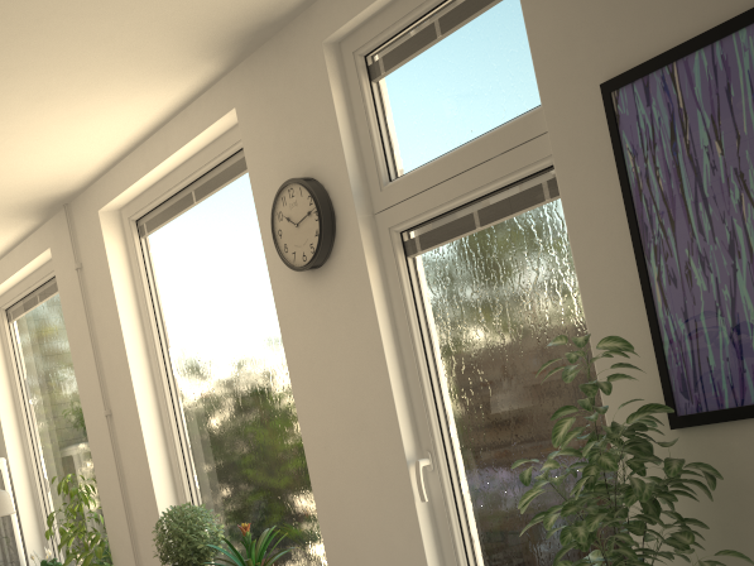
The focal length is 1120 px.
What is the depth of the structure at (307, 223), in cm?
450.0
